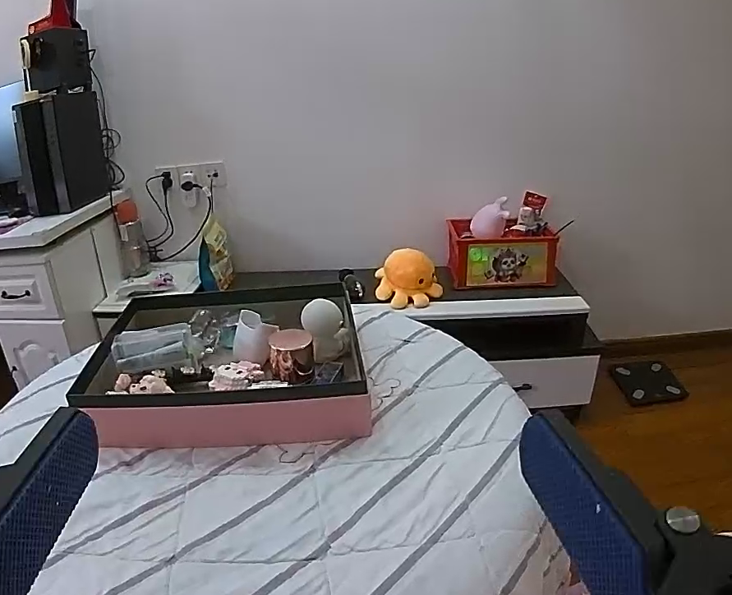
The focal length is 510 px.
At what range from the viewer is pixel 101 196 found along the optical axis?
4.911ft

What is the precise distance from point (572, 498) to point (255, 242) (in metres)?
1.669

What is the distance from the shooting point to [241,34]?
1430mm

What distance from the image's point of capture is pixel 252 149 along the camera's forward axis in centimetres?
157.5

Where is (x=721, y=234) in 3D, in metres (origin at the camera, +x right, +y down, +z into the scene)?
(1.429, -0.223, 1.645)

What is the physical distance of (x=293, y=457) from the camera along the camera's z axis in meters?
0.421

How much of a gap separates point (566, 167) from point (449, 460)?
1439 millimetres

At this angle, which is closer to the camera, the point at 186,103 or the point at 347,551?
the point at 347,551

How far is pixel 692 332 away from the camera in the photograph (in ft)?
5.909

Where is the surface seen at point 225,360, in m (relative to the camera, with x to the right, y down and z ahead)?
(-0.161, 0.074, 0.569)

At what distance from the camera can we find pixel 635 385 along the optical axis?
1.626m

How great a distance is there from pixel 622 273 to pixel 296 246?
1.193 metres

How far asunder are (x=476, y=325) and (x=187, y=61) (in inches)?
48.33

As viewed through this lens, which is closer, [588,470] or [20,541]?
[20,541]

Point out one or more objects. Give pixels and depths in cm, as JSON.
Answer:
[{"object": "low cabinet", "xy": [513, 320], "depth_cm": 136.8}]

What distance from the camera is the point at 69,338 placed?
127.6cm

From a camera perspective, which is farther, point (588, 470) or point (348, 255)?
point (348, 255)

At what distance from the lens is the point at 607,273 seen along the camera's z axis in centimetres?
171.8
